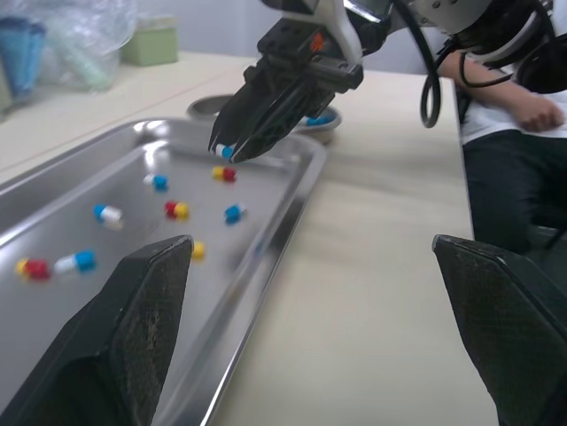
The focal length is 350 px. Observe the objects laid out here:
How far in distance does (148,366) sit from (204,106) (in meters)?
0.41

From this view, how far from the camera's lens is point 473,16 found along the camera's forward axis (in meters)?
0.26

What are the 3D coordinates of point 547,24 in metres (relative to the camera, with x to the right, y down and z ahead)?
(0.198, -0.142, 0.261)

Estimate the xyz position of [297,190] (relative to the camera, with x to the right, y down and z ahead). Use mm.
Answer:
(8, -15, 245)

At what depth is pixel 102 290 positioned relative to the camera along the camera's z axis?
67 millimetres

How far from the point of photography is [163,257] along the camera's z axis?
0.263ft

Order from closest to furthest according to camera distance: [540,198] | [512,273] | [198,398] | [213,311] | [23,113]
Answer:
[512,273] < [198,398] < [213,311] < [23,113] < [540,198]

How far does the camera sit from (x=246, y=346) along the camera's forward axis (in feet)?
0.59

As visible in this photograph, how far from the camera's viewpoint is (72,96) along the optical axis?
0.53 metres

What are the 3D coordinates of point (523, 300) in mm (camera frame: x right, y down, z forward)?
(45, 17, 65)

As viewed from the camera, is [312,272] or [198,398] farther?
[312,272]

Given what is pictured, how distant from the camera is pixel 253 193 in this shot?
0.29m

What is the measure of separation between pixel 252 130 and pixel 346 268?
0.11 m

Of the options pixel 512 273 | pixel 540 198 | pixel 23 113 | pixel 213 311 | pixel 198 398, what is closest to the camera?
pixel 512 273

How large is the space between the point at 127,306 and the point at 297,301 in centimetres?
15.3

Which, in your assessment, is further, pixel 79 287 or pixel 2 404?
pixel 79 287

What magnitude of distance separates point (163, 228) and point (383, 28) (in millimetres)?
209

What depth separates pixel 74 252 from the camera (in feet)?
0.75

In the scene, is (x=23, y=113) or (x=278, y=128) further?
(x=23, y=113)

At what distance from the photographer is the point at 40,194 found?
10.57 inches

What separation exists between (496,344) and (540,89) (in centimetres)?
29.6

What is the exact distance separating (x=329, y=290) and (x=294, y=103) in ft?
0.38

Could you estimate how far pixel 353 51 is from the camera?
0.713 ft
